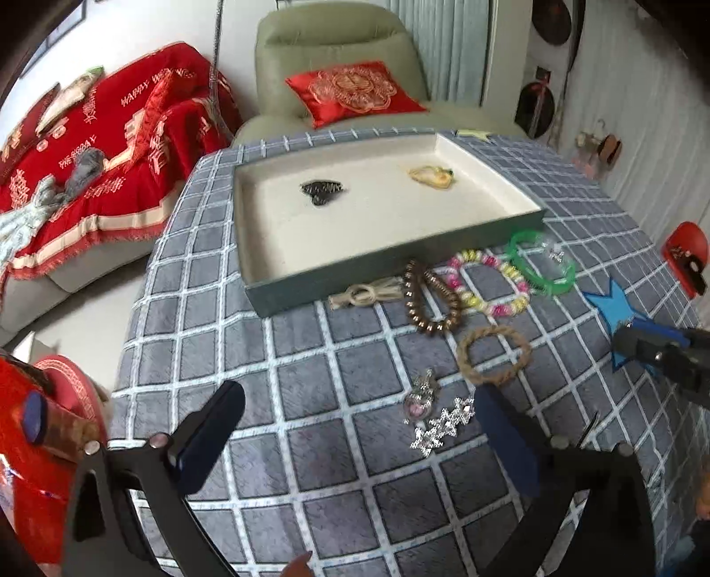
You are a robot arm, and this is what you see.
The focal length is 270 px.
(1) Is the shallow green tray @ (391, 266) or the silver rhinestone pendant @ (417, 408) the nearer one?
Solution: silver rhinestone pendant
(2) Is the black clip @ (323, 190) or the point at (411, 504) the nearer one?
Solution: point at (411, 504)
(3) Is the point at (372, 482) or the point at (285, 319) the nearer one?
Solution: point at (372, 482)
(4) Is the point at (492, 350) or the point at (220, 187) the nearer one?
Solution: point at (492, 350)
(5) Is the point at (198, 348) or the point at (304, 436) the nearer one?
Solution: point at (304, 436)
